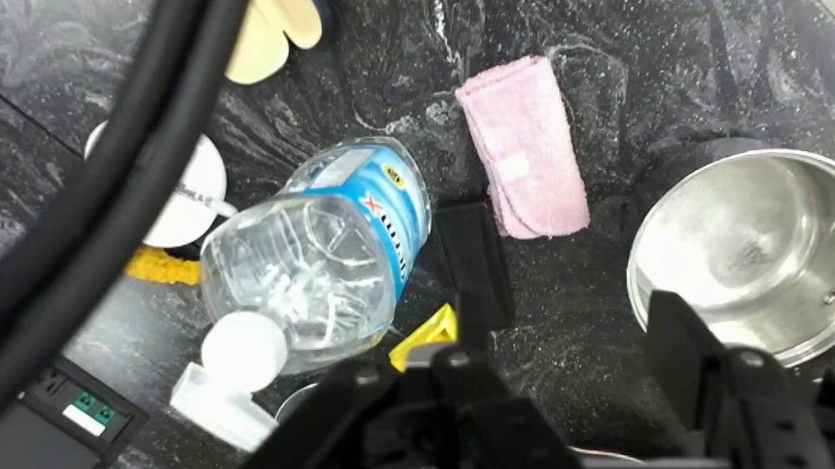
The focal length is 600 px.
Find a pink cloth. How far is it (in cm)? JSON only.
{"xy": [510, 101], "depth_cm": 47.7}
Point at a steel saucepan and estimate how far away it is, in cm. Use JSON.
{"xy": [763, 241], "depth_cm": 52.4}
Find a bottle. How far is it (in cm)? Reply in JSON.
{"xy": [306, 263], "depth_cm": 35.1}
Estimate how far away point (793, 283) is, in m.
0.509
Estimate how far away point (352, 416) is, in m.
0.105
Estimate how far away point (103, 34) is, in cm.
51.3
